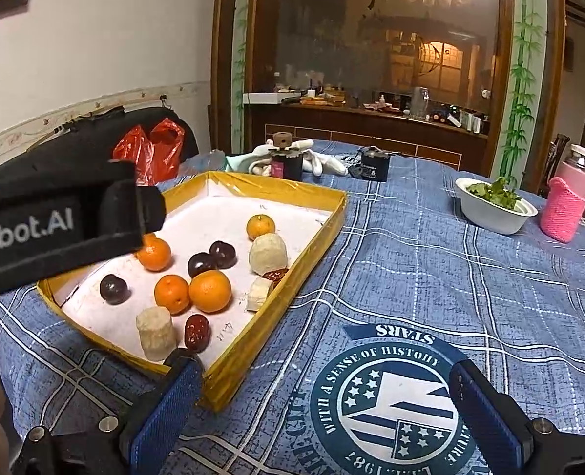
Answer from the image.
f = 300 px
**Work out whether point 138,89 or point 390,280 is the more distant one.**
Point 138,89.

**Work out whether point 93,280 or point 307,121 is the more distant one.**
Point 307,121.

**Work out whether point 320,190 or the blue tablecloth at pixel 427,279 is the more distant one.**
Point 320,190.

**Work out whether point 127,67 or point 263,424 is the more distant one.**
Point 127,67.

